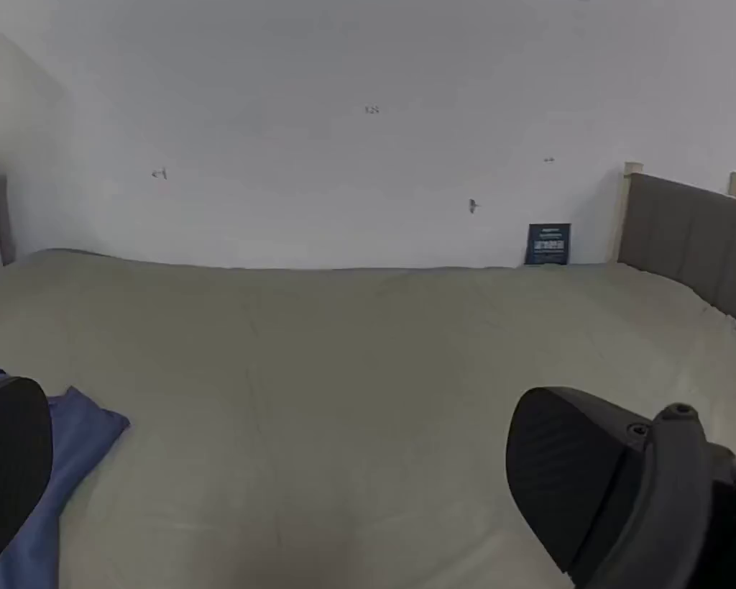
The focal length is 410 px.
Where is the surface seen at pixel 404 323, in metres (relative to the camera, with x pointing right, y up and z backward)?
(0.081, -0.065, -0.911)

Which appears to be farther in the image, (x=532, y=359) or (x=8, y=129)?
(x=8, y=129)

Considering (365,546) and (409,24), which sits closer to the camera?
(365,546)

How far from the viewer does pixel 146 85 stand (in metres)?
0.959

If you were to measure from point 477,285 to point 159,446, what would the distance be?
35.19 inches

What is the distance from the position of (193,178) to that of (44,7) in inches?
31.80

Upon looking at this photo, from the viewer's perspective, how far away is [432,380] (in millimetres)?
713

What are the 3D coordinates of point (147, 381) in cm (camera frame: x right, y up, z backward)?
(-35.2, -16.1, -60.7)

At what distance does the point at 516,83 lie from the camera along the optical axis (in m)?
1.126

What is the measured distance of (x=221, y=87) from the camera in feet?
3.281

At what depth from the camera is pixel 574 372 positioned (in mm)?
734

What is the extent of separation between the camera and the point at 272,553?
387 mm

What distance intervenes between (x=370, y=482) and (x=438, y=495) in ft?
0.284

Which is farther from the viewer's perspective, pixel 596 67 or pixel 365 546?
pixel 596 67

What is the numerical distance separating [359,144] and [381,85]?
0.185m

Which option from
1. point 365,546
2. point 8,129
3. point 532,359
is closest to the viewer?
point 365,546

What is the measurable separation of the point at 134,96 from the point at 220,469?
42.16 inches

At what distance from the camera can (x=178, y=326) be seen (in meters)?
0.789

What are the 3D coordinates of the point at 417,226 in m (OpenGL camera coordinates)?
(0.155, 0.207, -1.260)

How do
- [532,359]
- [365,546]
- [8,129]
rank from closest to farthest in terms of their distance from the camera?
1. [365,546]
2. [532,359]
3. [8,129]

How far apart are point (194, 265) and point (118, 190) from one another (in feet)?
1.133

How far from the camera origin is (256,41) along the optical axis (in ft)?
3.151

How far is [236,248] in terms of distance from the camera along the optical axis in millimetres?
1204
